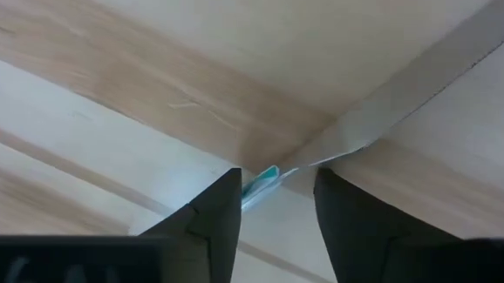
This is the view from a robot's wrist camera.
Aiming the tool tip at the silver utensil @ 390,102 without moving forward requires 30 millimetres right and 34 millimetres up.
